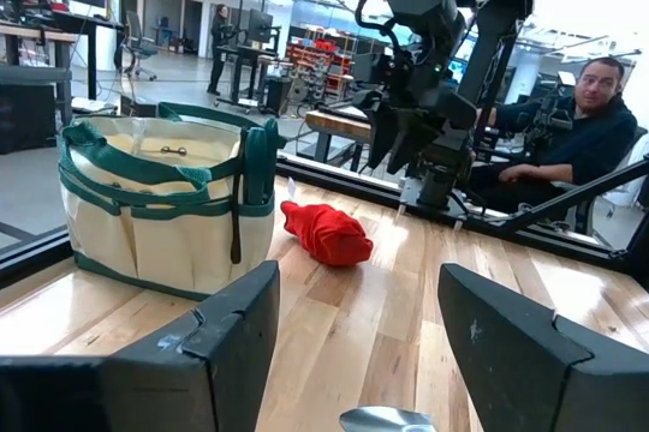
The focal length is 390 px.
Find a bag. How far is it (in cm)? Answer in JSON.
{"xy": [167, 178], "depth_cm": 30.6}
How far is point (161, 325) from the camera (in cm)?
34.2
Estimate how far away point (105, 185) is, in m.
0.315
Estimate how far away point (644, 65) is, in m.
3.540
